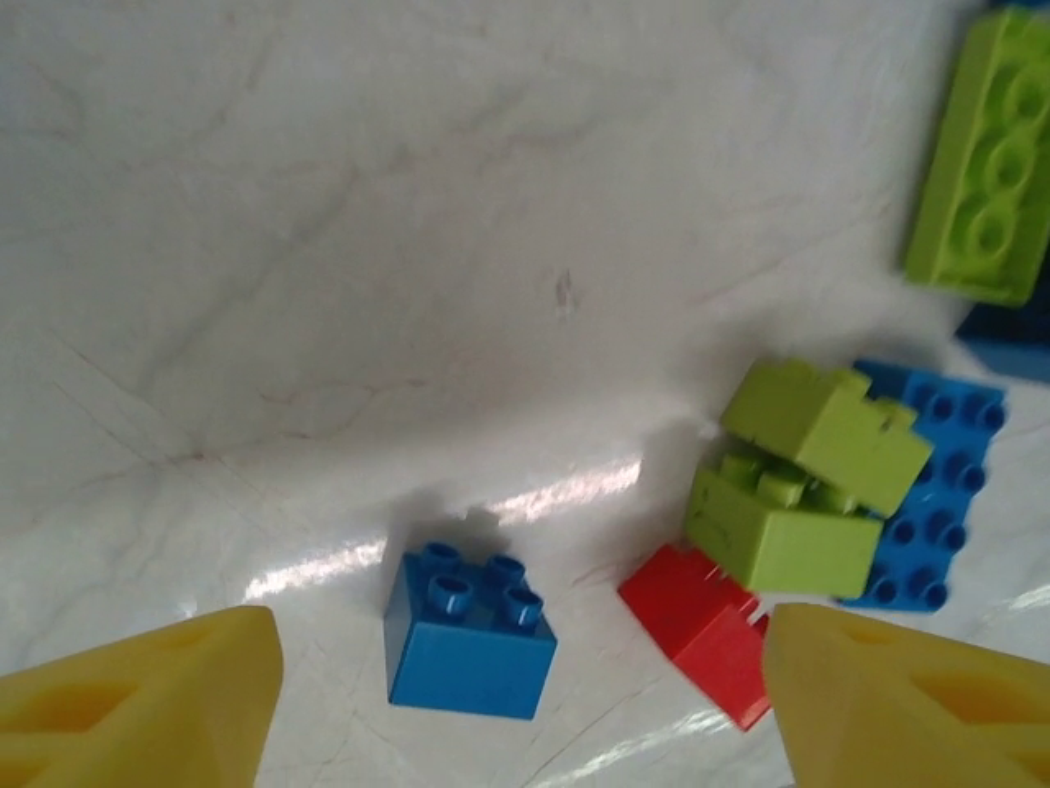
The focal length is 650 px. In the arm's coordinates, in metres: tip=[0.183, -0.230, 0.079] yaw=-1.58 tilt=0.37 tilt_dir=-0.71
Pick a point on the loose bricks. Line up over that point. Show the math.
Loose bricks: at (468, 631)
Going straight down, the gripper lands at: (452, 498)
Offset right in the picture ≈ -0.002 m
Offset up in the picture ≈ -0.018 m
Picture right, in the arm's axes = (cos(yaw), sin(yaw)) = (cos(-1.58), sin(-1.58)) = (-0.009, -1.000)
Picture up, in the arm's axes = (-sin(yaw), cos(yaw)) = (1.000, -0.009)
Move = offset right × picture right + offset up × picture up = -0.002 × (-0.009, -1.000) + (-0.018) × (1.000, -0.009) = (-0.018, 0.002) m
Target = tip + move = (0.183, -0.230) + (-0.018, 0.002) = (0.165, -0.228) m
Distance to move = √((-0.018)² + 0.002²) = 0.018 m
Lined up already (within 0.02 m)? 0.018 < 0.02, so yes
